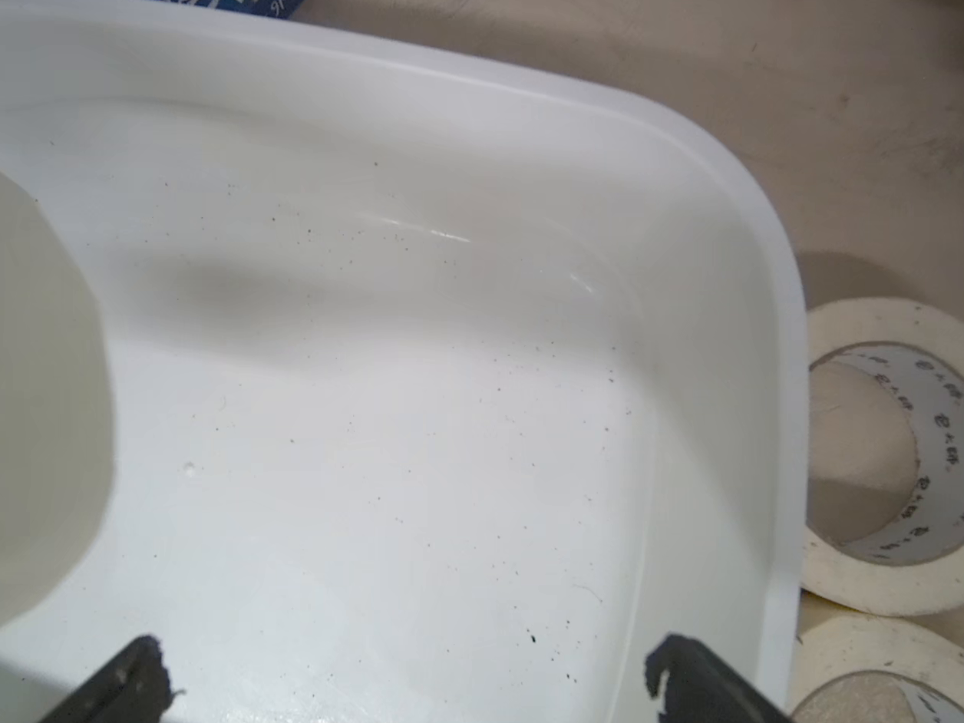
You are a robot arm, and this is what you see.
How far off is the cream masking-tape roll at x=962, y=714 from the fingertips in each gripper direction? 20.3 centimetres right / 10.2 centimetres down / 5.9 centimetres forward
Horizontal alignment with the art tape roll at x=957, y=538 requires moving which way, left or right? right
Determine the axial distance between the fingertips and the art tape roll at x=957, y=538. 9.0 centimetres
